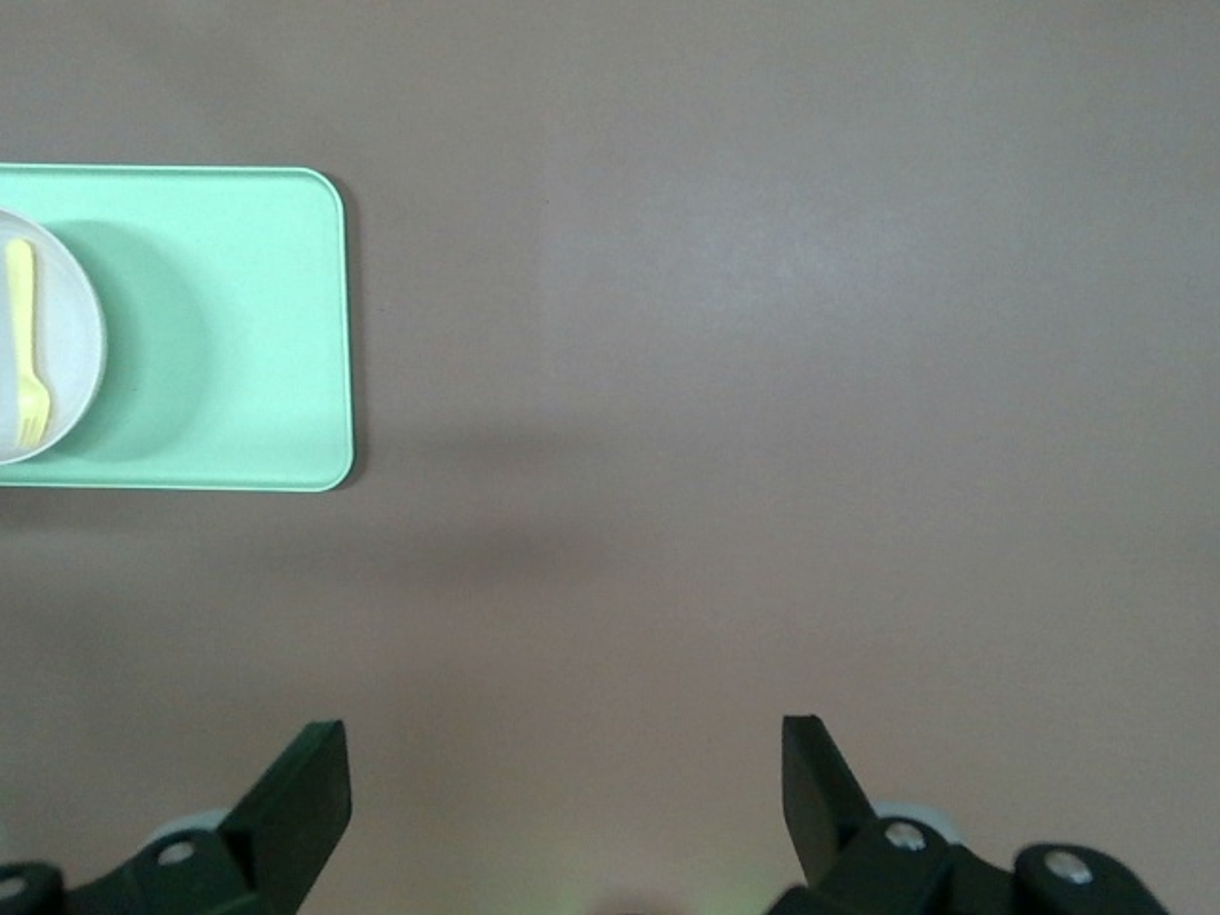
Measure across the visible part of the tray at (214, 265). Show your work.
Real size ≈ 26.5 cm
Edges: (177, 168), (177, 487)
Size in pixels = 487 - 168 = 319 px
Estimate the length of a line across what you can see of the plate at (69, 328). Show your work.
Real size ≈ 17.1 cm
Edges: (53, 237), (53, 447)
Size in pixels = 447 - 237 = 210 px
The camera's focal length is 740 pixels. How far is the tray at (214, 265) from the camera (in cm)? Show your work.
Distance = focal length × real size / size in pixels = 740 × 26.5 / 319 = 61.5 cm
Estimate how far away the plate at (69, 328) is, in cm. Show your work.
Distance = focal length × real size / size in pixels = 740 × 17.1 / 210 = 60.3 cm
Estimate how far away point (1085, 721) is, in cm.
65.6
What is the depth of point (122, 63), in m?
0.585
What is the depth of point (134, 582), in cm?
65.7
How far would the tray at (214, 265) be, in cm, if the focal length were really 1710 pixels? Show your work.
Distance = focal length × real size / size in pixels = 1710 × 26.5 / 319 = 142.1 cm
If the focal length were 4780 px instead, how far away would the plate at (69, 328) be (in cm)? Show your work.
Distance = focal length × real size / size in pixels = 4780 × 17.1 / 210 = 389.2 cm
